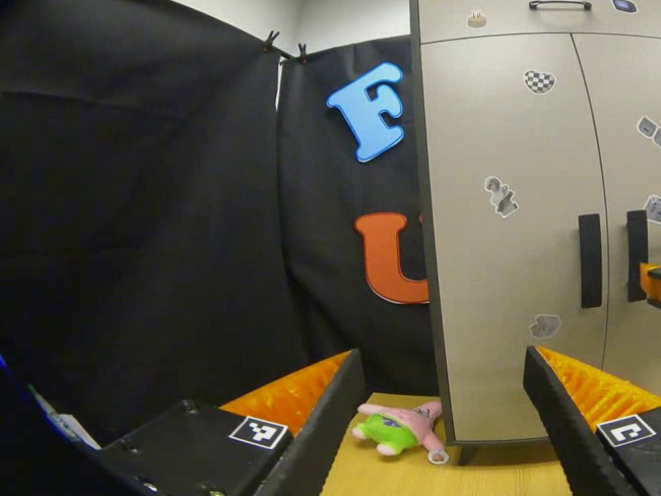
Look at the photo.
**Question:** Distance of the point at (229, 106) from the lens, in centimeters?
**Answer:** I'd estimate 83.0 centimeters.

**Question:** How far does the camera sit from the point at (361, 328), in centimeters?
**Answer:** Depth: 100.2 centimeters.

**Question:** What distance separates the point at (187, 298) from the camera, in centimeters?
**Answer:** I'd estimate 73.9 centimeters.

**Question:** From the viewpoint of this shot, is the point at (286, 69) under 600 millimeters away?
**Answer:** no

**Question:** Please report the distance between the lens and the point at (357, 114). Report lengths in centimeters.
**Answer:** The camera is 92.9 centimeters from the point at (357, 114).

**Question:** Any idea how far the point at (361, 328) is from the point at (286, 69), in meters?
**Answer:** Looks like 1.029 meters.

